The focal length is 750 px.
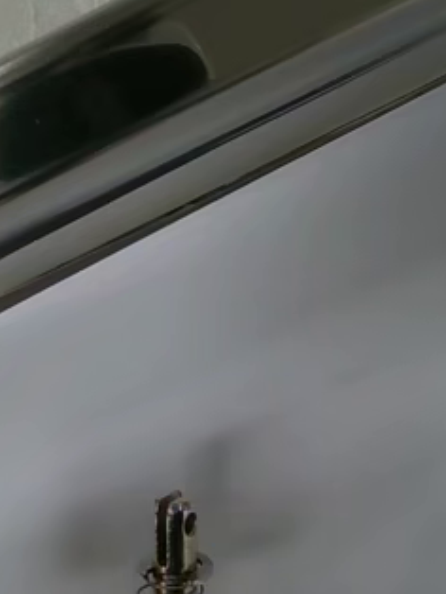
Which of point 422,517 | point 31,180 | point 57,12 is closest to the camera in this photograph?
point 31,180

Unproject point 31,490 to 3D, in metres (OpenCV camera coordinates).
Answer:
(-0.029, 0.030, 0.111)

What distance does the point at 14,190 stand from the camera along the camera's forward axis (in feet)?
0.254

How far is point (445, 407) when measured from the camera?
11.8 centimetres

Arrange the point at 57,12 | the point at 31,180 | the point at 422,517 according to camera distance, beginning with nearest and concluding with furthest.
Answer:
the point at 31,180
the point at 57,12
the point at 422,517

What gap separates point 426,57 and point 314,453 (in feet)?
0.195

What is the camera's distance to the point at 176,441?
0.370 feet

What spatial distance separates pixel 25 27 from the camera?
0.327 ft

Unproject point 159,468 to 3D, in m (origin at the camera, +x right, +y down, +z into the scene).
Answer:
(-0.010, 0.026, 0.113)

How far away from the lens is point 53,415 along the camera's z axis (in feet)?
0.358

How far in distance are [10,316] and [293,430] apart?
1.82 inches

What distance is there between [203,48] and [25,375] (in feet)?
0.179

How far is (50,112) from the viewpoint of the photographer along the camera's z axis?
7.6 centimetres

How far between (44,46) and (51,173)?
0.031 meters

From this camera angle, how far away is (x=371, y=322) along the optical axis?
0.114 meters

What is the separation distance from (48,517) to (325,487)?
0.044 meters

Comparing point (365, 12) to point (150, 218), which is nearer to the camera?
point (365, 12)

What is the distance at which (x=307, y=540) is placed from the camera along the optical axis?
0.119 m

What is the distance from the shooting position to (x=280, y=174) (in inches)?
4.23

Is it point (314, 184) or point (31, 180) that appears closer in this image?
point (31, 180)

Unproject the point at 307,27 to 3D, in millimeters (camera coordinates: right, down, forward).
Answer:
(9, -28, 78)

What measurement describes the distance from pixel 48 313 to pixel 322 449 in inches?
1.86
